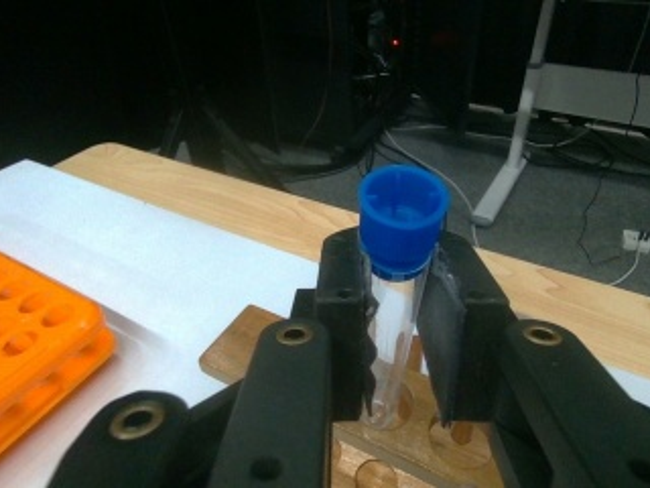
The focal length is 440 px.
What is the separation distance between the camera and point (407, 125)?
6.420ft

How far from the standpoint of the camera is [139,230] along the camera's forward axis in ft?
1.31

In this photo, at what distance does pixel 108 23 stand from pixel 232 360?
4.593 ft

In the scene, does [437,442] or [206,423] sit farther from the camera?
[437,442]

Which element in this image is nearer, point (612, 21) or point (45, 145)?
point (45, 145)

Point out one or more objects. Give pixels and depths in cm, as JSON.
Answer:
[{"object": "blue screw cap", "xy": [403, 232], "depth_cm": 6.4}]

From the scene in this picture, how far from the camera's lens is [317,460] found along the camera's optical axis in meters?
0.05

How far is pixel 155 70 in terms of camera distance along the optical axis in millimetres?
1449

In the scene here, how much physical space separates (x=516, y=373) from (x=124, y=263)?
0.36 metres

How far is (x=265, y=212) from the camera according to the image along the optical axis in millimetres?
444

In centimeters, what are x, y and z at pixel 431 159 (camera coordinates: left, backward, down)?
(-41.9, -171.0, -33.0)

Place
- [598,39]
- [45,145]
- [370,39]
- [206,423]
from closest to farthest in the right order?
[206,423] < [45,145] < [598,39] < [370,39]

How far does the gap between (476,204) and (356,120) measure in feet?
1.80

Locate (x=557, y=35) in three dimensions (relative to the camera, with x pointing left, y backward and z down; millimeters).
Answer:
(-812, -1488, -727)

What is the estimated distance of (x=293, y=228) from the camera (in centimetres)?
42.1

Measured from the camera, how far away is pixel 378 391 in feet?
0.36

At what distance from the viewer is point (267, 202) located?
459 millimetres

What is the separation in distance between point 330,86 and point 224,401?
1.50 meters
